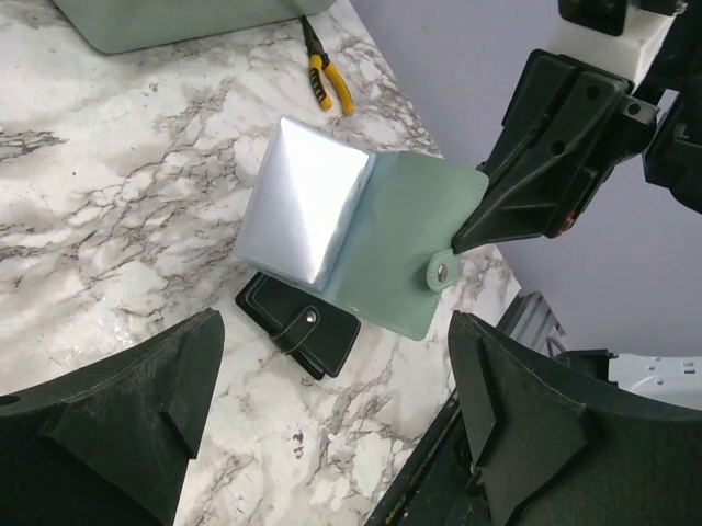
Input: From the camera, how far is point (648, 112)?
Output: 9 in
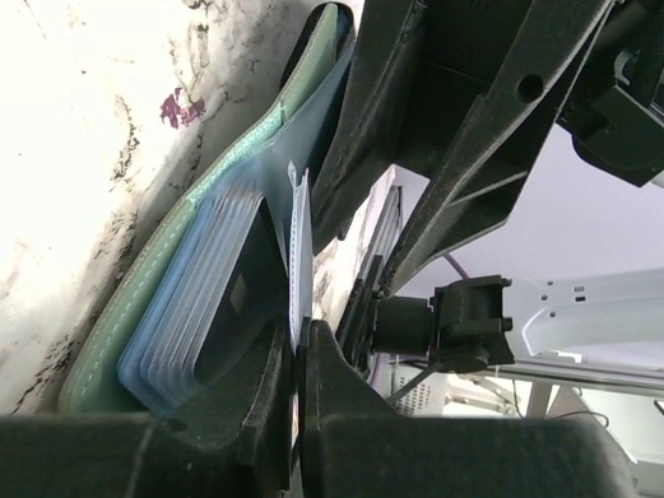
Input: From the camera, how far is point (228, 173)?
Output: 6 in
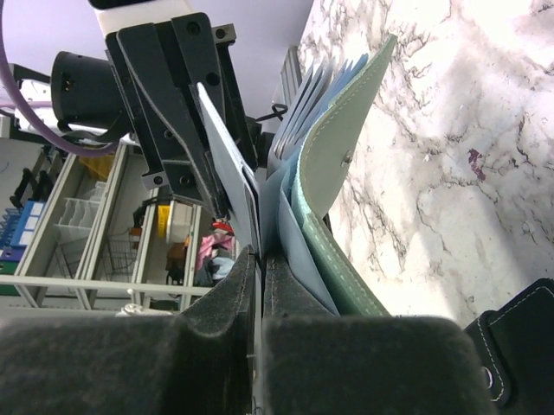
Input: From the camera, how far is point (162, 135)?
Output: 8 in
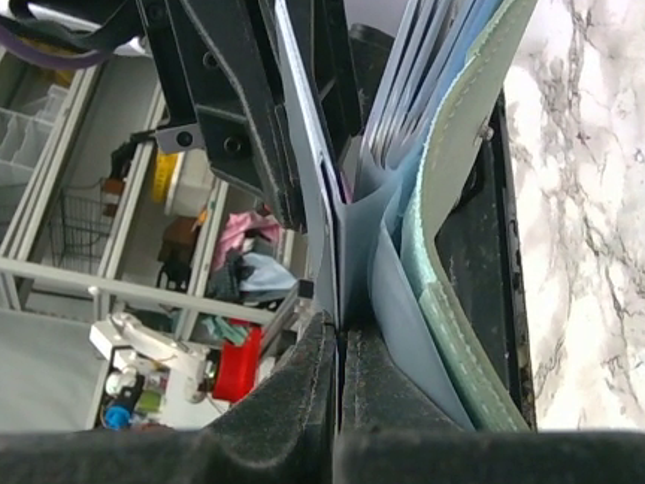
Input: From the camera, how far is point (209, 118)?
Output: 8 in
